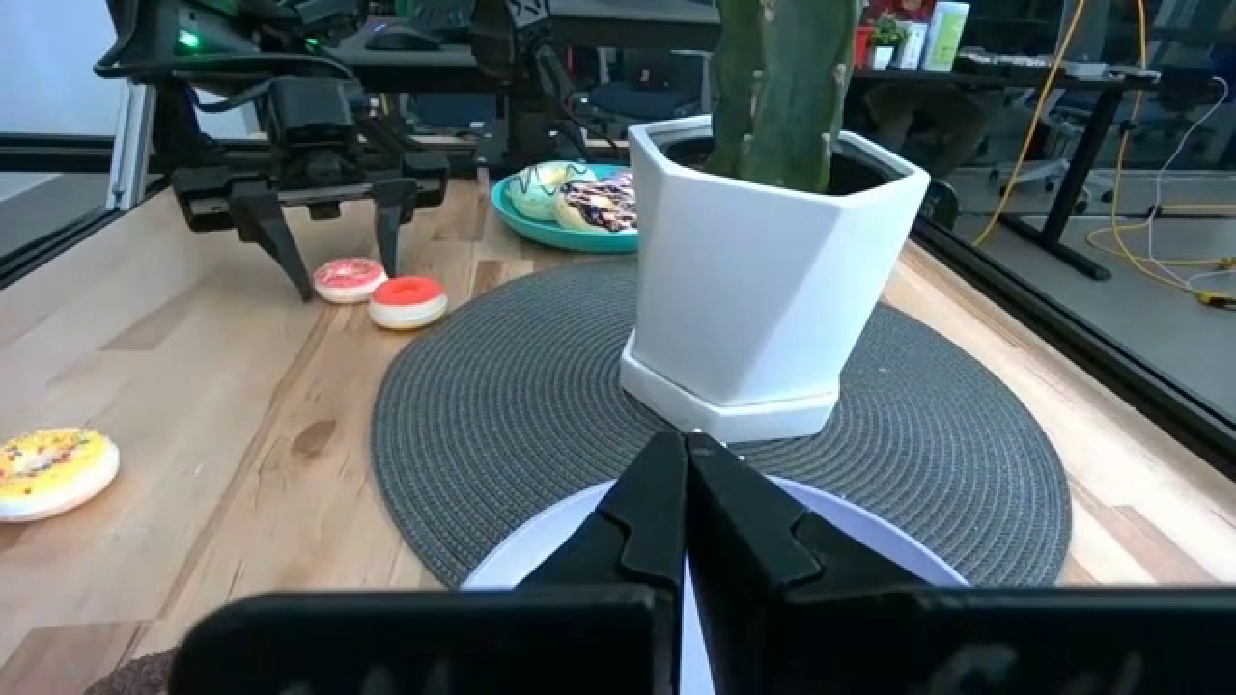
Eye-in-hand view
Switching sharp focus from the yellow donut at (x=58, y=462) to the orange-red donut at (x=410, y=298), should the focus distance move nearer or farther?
farther
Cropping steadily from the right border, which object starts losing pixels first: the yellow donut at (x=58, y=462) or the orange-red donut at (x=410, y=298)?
the orange-red donut
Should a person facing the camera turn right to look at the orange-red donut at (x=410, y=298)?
yes
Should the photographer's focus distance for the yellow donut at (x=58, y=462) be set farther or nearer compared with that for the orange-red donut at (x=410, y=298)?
nearer
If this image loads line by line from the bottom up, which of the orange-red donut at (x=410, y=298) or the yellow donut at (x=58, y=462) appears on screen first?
the yellow donut
